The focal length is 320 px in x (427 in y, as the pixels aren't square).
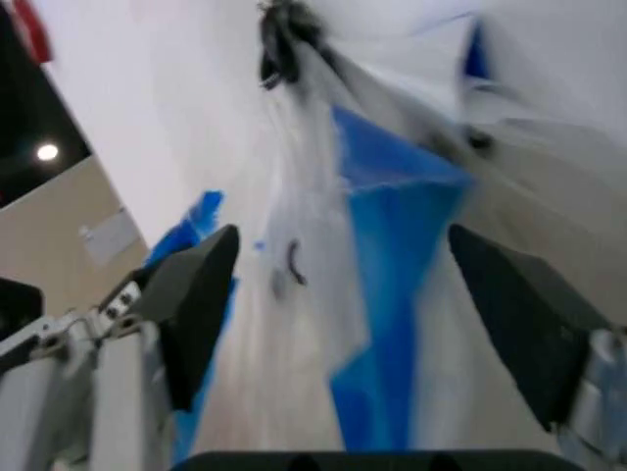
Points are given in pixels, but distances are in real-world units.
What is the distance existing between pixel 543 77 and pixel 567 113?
0.071ft

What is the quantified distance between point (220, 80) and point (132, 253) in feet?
6.78

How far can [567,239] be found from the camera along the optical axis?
7.69 inches

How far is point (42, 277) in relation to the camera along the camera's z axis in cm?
192.4

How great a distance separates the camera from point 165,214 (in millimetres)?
739

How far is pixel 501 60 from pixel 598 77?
0.05 meters

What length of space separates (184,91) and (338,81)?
0.31 m

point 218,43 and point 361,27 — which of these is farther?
point 218,43

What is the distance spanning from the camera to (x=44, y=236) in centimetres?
200.0

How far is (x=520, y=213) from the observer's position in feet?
0.69

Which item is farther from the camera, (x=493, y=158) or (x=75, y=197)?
(x=75, y=197)

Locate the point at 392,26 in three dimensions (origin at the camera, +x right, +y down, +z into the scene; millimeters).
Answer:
(63, -120, 243)

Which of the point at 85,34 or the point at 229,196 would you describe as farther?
the point at 85,34

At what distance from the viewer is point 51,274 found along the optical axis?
194.6 cm

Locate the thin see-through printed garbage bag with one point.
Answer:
(382,255)

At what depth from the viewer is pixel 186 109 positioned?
0.50 metres

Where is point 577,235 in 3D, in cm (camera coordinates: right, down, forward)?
(16.2, 0.0, 19.1)

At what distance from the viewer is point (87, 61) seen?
711mm
